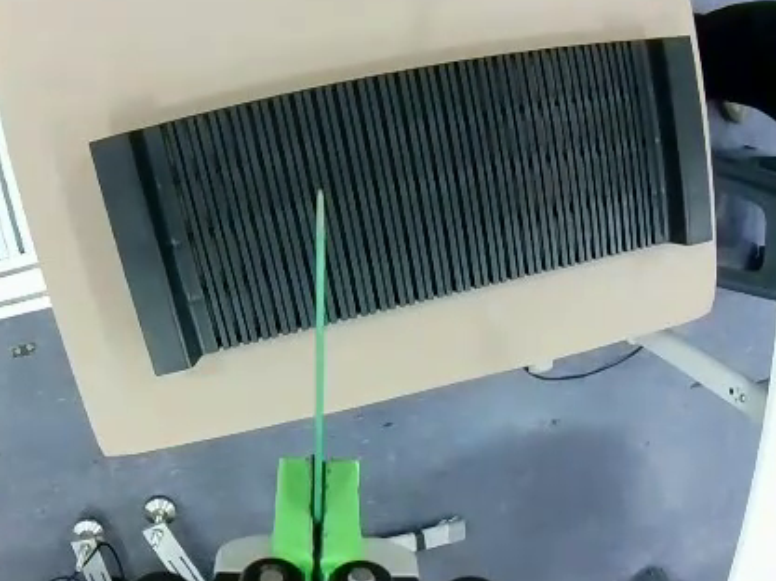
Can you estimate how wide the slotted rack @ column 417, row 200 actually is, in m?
0.177 m, roughly.

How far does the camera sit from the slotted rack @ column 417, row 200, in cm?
Looks like 50.0 cm.

